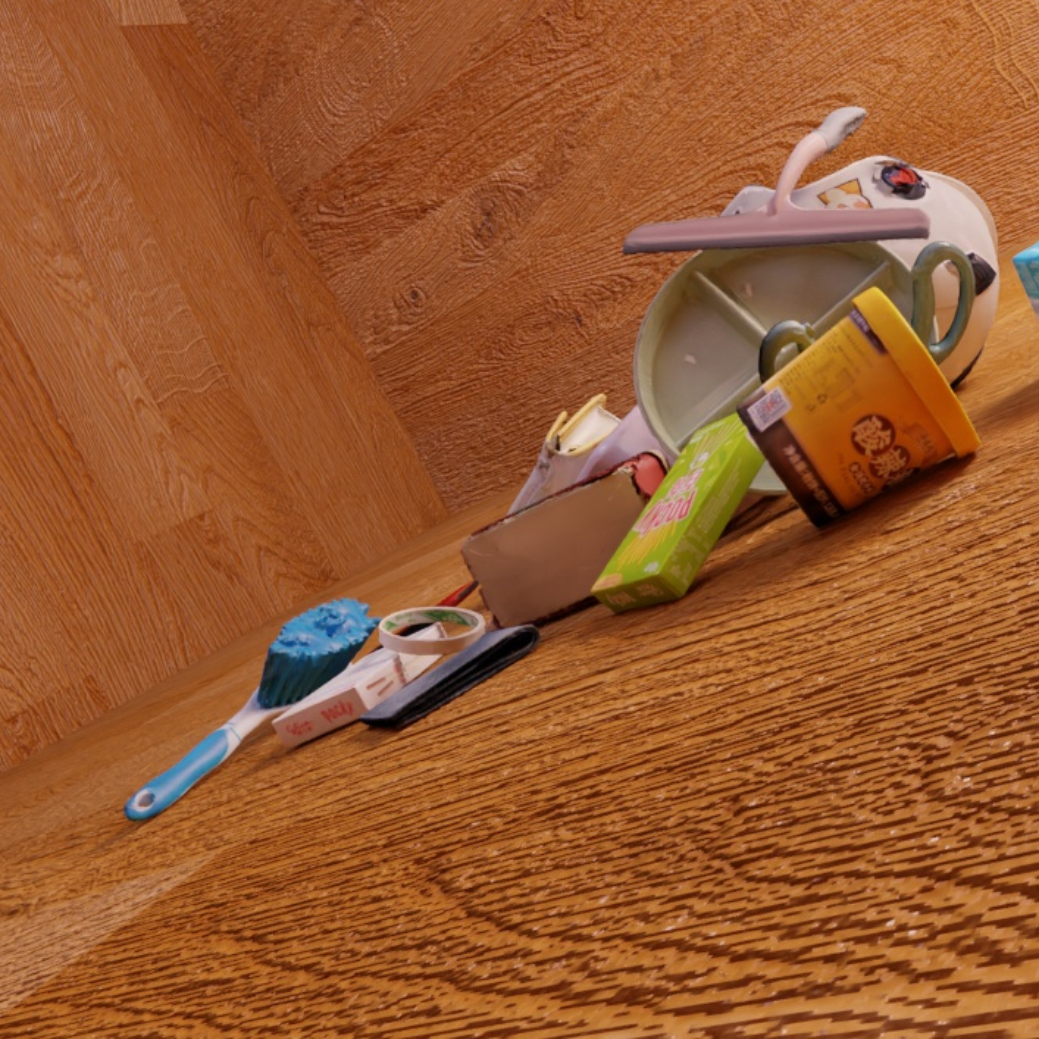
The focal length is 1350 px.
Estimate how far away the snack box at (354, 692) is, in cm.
109.2
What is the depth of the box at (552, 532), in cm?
100.6
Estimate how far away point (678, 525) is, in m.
0.896
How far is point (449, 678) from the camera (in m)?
0.939
